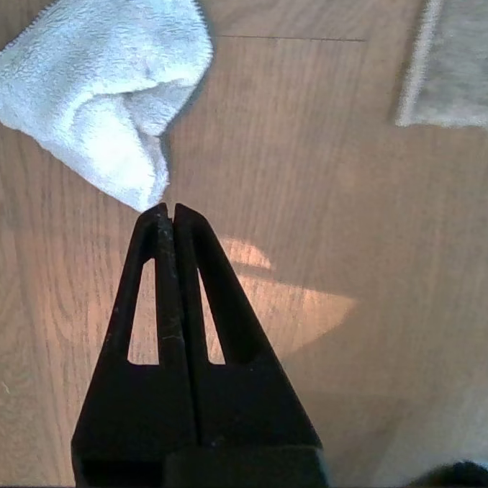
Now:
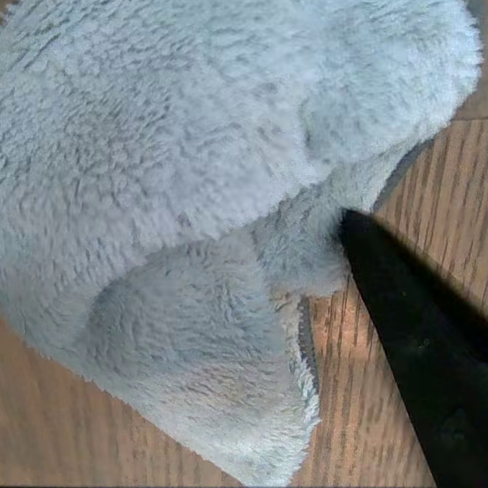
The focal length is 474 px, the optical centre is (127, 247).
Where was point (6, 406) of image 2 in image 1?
[4, 186]
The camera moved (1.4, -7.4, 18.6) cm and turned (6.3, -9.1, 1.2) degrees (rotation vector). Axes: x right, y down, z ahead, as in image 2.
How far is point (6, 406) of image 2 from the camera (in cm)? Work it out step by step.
Match in image 1: (4, 186)
Lens distortion: small
With the camera's turn undone = (4, 186) rotated by (-6.3, 9.1, -1.2) degrees = (82, 241)
Disparity in y = 241 − 406 = -165 px
Pixels from centre = 241 − 247 = -6 px
Depth = (focal length × move down − pixels from centre × move ahead) ÷ disparity = (474 × (-7.4) − (-6) × 18.6) ÷ (-165) = (-3507.6 − (-111.6)) ÷ (-165) = -3396 ÷ (-165) = 20.6 cm
